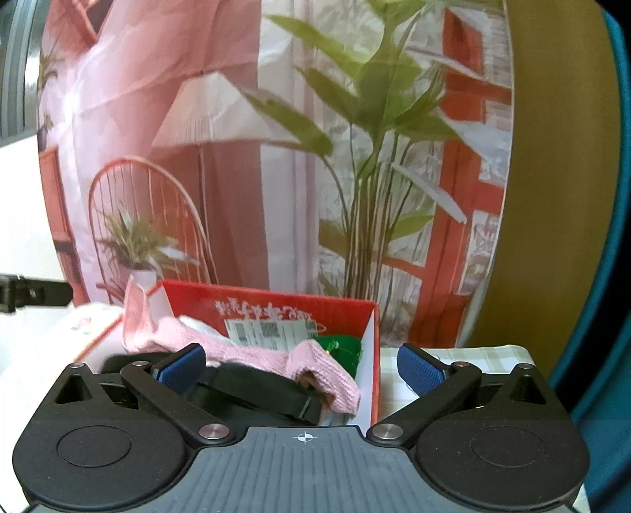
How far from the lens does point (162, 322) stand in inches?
12.90

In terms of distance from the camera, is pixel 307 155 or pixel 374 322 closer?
pixel 374 322

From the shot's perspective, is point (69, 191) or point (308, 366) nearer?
point (308, 366)

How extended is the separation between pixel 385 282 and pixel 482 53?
43.5cm

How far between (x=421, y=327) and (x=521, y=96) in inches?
17.81

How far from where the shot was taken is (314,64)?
0.365 m

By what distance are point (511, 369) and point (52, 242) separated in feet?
4.423

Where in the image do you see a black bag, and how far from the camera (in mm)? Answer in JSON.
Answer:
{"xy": [256, 388], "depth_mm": 258}

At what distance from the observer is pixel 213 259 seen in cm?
56.1

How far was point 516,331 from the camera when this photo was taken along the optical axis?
45.9cm

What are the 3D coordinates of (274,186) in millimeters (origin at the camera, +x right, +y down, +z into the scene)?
(-45, -146, 476)

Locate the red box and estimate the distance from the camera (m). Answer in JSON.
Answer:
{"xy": [275, 308], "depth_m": 0.381}

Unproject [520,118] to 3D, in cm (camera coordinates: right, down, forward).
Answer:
(33.4, -23.8, 30.7)

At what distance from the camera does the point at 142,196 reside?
0.536 m

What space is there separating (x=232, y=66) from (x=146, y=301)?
0.387 metres

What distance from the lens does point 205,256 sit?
0.560 m

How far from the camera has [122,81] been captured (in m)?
0.444

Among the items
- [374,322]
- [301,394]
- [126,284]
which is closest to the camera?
[301,394]

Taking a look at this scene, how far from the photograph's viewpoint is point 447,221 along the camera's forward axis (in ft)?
1.387
